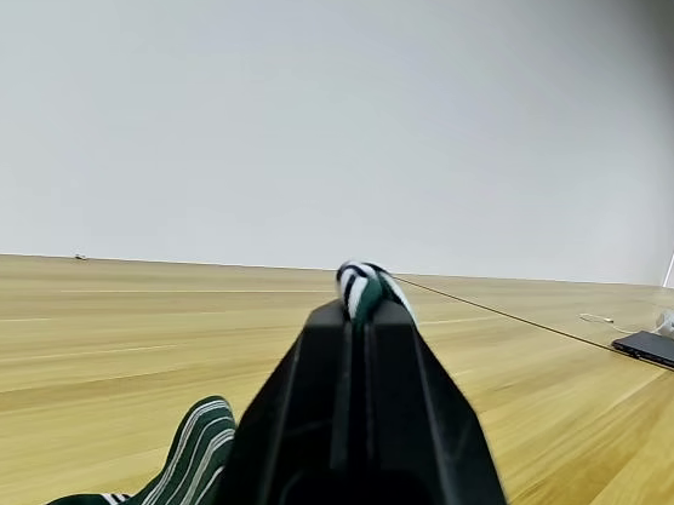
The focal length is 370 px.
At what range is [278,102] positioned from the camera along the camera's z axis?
837mm

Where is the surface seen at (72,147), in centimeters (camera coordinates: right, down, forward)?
(-45.9, -18.2, 66.3)

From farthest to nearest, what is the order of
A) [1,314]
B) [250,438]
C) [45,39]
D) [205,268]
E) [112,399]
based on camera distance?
[205,268], [45,39], [1,314], [112,399], [250,438]

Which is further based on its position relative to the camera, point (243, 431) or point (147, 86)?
point (147, 86)

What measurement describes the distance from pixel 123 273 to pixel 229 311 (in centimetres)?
25.1

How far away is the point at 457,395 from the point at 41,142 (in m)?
0.798

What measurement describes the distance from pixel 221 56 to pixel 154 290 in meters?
0.480

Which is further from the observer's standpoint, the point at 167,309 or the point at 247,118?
the point at 247,118

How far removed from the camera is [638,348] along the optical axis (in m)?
0.694

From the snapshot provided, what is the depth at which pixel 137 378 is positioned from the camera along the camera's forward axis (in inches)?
14.12

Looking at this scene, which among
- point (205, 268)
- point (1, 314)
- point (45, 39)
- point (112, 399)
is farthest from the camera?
point (205, 268)

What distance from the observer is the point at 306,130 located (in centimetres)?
88.2

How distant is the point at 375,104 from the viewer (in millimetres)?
962

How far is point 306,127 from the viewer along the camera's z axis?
0.881 meters

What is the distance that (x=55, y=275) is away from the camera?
602 millimetres

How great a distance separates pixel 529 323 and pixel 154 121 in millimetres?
887

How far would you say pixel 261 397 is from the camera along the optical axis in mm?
65

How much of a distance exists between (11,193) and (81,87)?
21.2 centimetres

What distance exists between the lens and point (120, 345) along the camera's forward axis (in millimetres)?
416

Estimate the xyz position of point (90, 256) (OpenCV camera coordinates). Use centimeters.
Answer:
(-47.1, 0.8, 72.0)

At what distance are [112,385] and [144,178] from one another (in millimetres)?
507

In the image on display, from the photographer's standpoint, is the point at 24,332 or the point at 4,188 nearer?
the point at 24,332

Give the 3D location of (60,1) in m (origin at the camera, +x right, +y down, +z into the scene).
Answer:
(-0.439, -0.398, 0.608)
